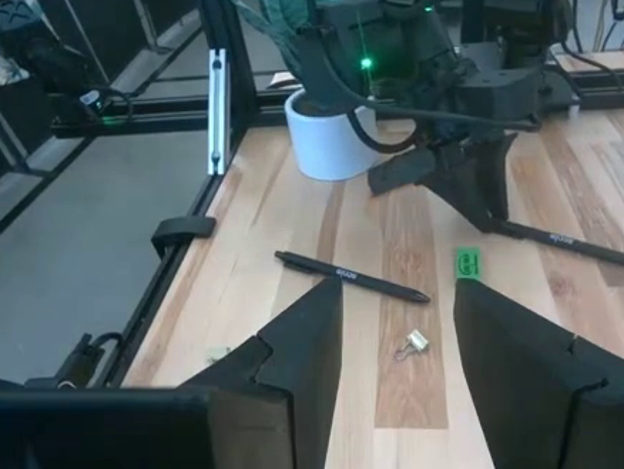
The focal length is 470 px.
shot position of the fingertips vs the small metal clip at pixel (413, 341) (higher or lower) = higher
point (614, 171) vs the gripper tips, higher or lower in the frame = higher
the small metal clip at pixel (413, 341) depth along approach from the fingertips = 7 in
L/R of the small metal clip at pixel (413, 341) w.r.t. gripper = right
